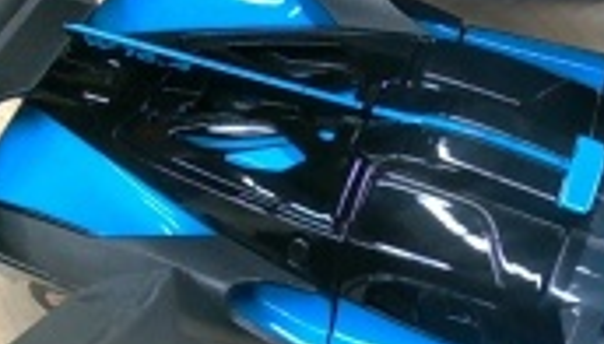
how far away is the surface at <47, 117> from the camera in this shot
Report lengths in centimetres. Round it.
Approximately 11 cm.
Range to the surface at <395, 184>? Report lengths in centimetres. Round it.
Approximately 9 cm.
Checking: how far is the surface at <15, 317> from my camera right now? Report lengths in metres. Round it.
Approximately 0.13 m.
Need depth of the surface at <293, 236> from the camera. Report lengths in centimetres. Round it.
Approximately 10 cm.
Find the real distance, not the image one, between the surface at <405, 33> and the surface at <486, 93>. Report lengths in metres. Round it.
Approximately 0.02 m.
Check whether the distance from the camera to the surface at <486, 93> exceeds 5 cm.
Yes.
